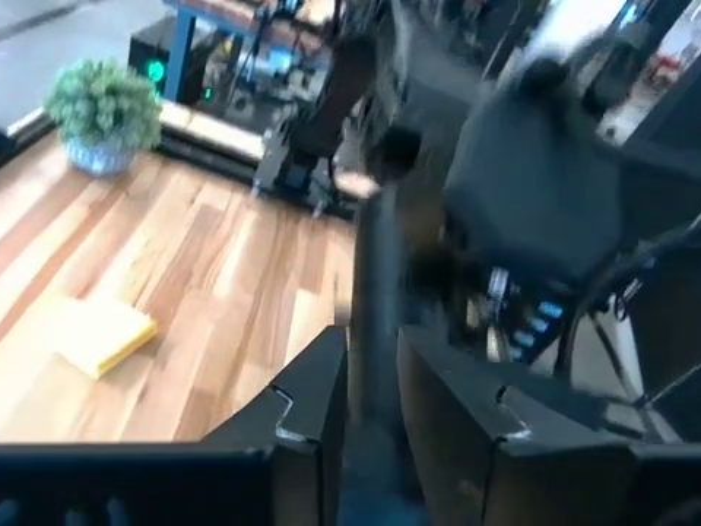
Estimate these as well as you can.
How far from the camera would you say point (192, 122) is? The depth is 84.3 centimeters.
What distance separates point (605, 368) from the camera? 241.2 centimeters.
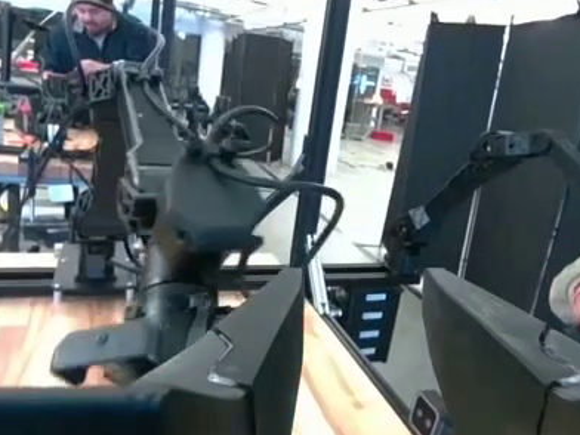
How far from the camera would you say point (48, 357) is? The depth is 64.8 centimeters.
What distance separates point (509, 210) from the camera? 259.0 centimeters.
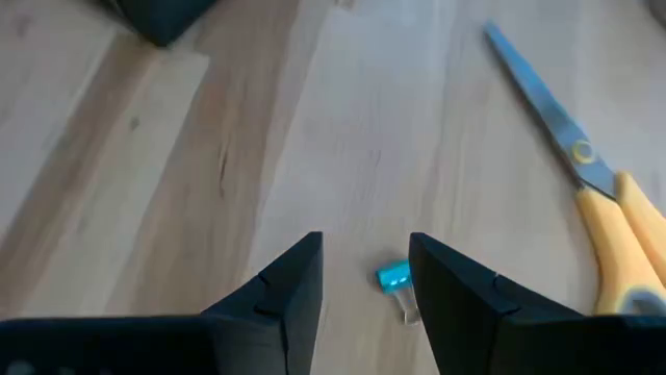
How far from the camera would you say point (130, 109) is? The depth is 14.3 centimeters.
What distance separates point (288, 221) from the camera? 13.7 centimeters.
